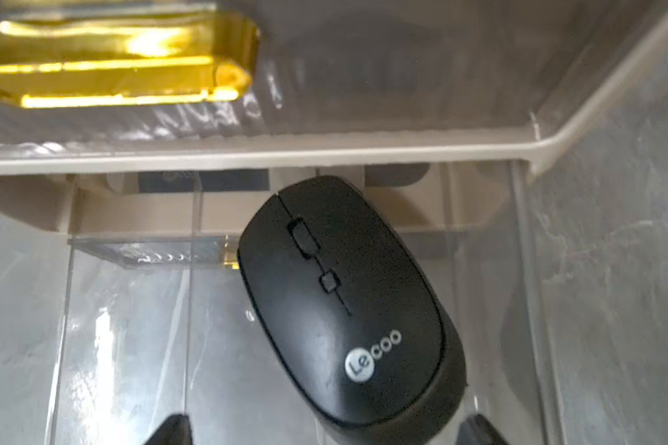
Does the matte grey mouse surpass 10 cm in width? No.
